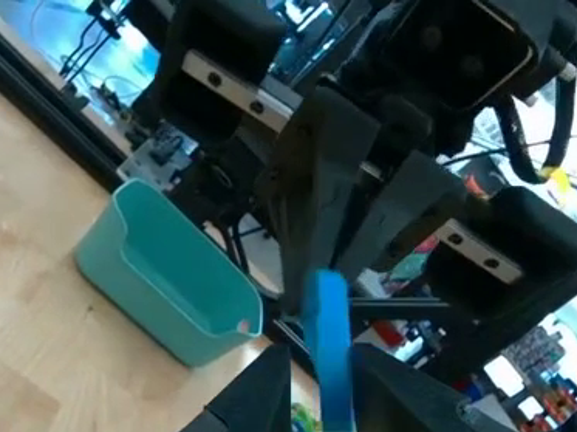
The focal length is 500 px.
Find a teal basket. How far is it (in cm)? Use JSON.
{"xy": [150, 260], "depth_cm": 44.4}
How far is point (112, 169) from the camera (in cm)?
50.4
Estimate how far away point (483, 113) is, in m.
0.213
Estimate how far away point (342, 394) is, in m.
0.102
